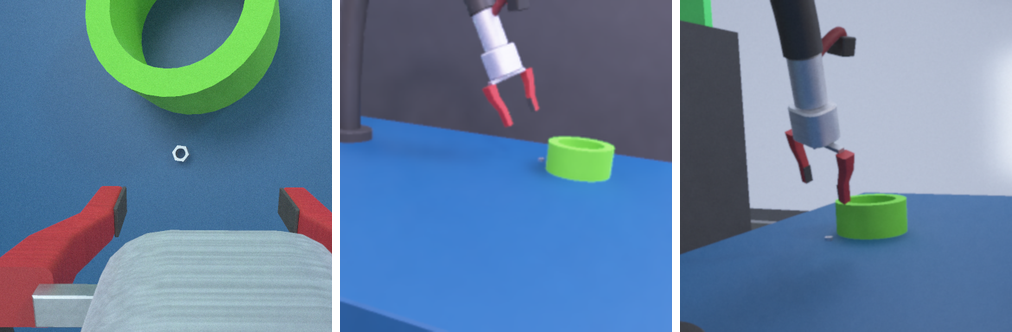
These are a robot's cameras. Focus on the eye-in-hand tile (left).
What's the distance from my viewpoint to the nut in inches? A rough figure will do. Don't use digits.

ten inches

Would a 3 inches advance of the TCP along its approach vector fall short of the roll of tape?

no

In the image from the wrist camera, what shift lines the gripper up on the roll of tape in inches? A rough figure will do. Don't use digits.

left zero inches; up two inches

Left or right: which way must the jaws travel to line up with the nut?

left

